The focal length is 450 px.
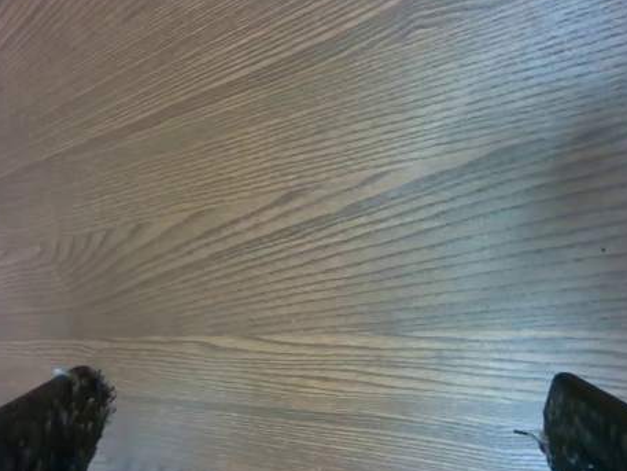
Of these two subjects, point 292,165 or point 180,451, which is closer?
point 292,165

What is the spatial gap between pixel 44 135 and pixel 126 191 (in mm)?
130

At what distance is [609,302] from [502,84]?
5.69 inches

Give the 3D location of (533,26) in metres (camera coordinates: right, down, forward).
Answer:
(0.123, -0.117, 0.241)

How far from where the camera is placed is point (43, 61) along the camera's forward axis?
452mm

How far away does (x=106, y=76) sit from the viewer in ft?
1.357

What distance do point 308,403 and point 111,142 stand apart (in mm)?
305

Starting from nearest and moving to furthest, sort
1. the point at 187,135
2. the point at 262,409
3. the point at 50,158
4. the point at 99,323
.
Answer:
the point at 187,135 → the point at 262,409 → the point at 50,158 → the point at 99,323

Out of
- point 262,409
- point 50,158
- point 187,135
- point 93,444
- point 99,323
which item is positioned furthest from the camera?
point 99,323

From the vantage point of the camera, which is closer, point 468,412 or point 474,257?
point 474,257

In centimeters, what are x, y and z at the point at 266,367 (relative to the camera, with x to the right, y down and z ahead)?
(-4.2, 11.9, 40.7)

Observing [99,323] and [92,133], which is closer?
[92,133]

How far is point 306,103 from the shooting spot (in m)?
0.321

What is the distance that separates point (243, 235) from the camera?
0.381 metres

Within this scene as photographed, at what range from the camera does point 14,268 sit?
1.902 ft

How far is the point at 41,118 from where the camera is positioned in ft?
1.563

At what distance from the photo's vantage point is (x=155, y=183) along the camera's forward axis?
1.368 ft

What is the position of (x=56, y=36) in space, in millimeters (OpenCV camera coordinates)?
(-246, -191, 433)

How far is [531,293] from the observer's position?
0.277m

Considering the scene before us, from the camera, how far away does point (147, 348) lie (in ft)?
1.594

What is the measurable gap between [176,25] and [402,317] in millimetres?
292

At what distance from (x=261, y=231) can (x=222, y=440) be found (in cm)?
23.9

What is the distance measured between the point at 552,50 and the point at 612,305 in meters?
0.152
